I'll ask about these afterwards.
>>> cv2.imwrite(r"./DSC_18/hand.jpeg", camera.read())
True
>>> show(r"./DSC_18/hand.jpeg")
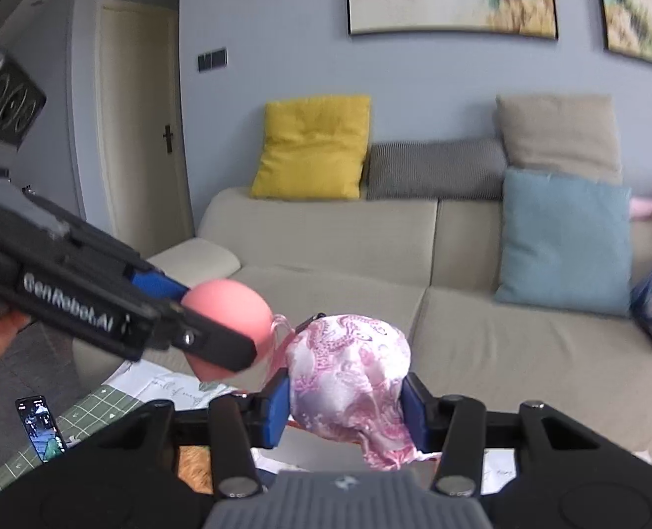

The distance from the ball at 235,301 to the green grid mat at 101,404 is 731 millimeters.
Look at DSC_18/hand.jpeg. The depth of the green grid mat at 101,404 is 679 millimeters.
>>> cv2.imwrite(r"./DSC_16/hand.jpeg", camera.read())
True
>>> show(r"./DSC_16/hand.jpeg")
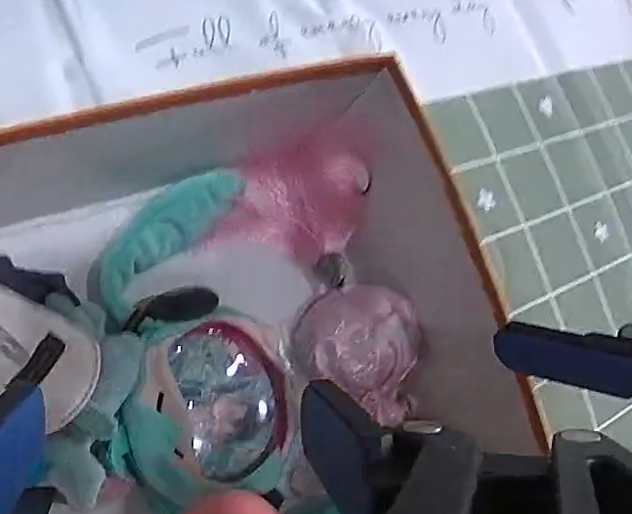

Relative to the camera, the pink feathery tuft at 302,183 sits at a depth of 388 millimeters.
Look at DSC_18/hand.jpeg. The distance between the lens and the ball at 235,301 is 189 millimeters.
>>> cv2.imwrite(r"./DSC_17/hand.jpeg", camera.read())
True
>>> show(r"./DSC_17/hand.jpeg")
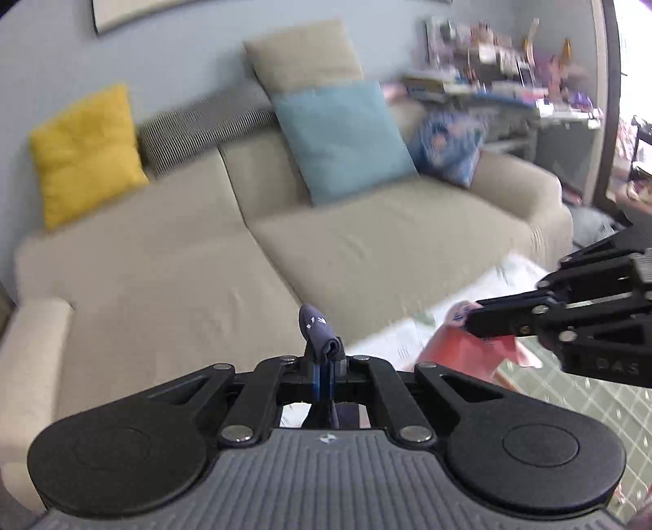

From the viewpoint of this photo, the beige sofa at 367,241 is 770 millimeters away.
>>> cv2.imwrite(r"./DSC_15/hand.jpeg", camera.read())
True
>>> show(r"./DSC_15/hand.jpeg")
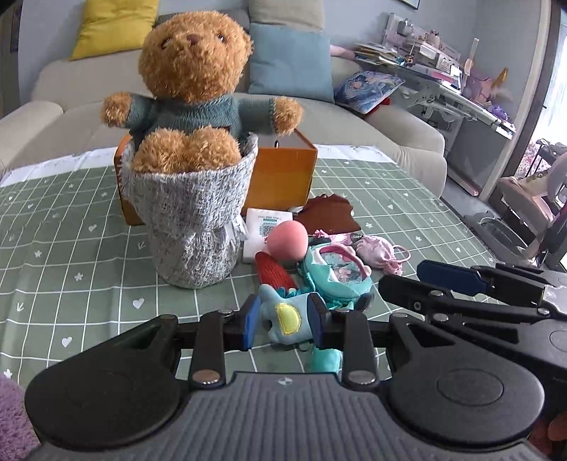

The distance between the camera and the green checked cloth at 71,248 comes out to 295 millimeters.
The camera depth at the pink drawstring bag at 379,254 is 361 millimeters.
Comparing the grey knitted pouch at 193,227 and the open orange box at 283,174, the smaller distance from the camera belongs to the grey knitted pouch.
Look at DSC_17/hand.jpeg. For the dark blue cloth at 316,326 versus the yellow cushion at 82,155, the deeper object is the yellow cushion.
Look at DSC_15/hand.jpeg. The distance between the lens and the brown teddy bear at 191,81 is 199 millimeters.
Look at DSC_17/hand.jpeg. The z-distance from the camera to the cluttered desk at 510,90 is 875 millimeters.
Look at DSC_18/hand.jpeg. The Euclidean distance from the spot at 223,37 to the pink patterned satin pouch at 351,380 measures 1756 millimeters.
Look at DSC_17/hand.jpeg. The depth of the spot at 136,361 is 552 millimeters.
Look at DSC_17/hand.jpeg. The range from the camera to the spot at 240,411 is 66 millimeters.
